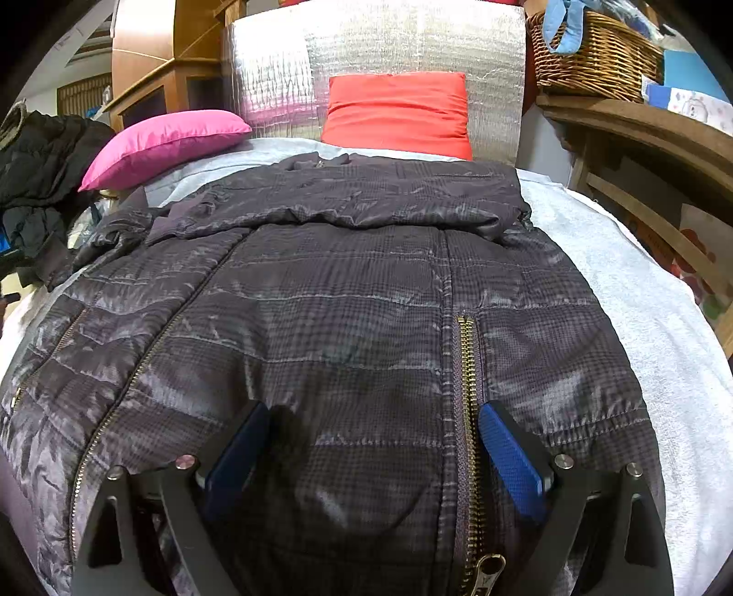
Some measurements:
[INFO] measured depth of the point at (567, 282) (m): 0.148
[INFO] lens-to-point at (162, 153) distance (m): 0.361
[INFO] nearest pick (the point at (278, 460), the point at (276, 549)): point at (276, 549)
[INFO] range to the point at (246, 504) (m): 0.079
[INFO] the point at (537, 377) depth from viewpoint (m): 0.109
